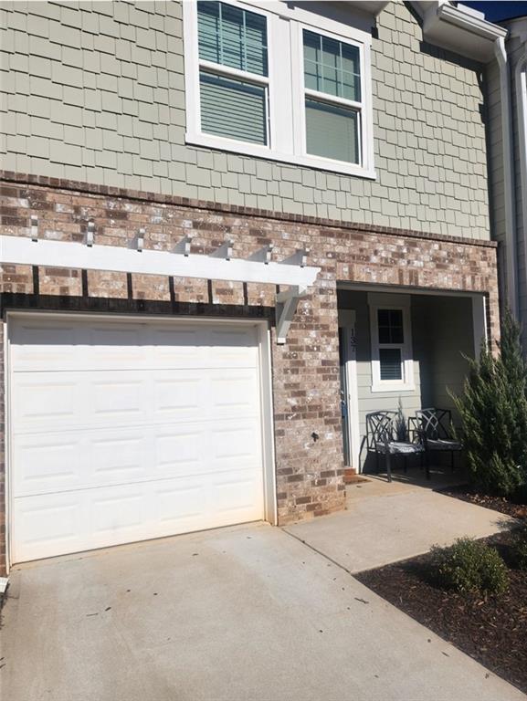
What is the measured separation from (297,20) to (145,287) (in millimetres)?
3609

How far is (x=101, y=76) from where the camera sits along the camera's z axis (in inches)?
203

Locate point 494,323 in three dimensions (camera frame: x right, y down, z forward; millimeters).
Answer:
(3201, -373, 7473)

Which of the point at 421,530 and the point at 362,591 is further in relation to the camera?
the point at 421,530

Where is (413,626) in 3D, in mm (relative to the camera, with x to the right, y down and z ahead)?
(1021, 1884, 3678)

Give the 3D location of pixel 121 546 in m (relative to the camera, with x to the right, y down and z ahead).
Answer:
(-1.33, 1.84, 5.07)

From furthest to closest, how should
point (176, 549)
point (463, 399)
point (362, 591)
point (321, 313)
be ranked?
point (463, 399), point (321, 313), point (176, 549), point (362, 591)

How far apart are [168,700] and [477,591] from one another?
238cm

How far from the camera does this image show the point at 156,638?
11.6ft

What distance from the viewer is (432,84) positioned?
7.15 m

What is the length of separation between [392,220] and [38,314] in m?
4.29

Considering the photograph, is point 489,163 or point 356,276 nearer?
point 356,276

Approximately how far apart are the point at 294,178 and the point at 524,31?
4.09 meters

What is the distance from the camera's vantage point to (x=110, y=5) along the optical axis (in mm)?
5219

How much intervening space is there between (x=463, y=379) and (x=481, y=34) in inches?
189

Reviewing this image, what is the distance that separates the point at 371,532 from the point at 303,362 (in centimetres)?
188

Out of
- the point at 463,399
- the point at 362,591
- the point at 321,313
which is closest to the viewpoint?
the point at 362,591

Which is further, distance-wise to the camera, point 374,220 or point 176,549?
point 374,220

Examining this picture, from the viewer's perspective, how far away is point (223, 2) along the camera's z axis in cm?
572

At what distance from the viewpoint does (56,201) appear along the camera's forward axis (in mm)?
4859

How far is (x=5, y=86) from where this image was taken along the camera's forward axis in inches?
187

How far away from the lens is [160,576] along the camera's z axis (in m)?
4.41

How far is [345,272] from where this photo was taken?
249 inches
